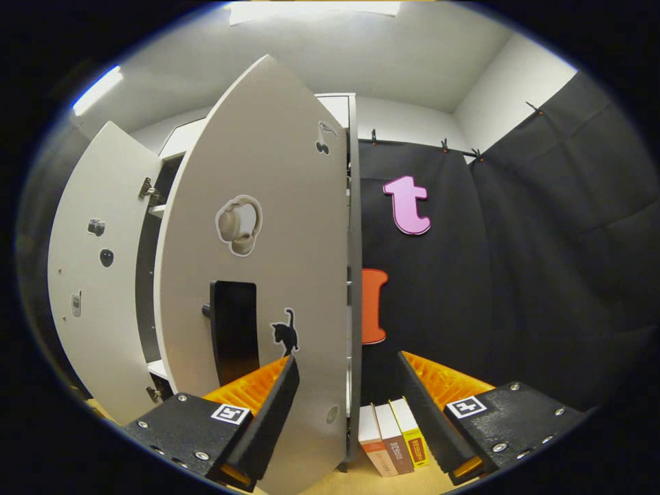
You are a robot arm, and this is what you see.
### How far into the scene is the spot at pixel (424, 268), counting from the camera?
I'd say 795mm.

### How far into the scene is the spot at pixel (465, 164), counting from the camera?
I'd say 938mm.

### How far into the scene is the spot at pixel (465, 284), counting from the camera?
I'd say 752mm.

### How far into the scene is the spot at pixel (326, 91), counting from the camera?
I'd say 1543mm.

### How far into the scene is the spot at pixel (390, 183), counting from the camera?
I'd say 878mm.

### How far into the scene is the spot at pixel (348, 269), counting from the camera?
I'd say 340mm.

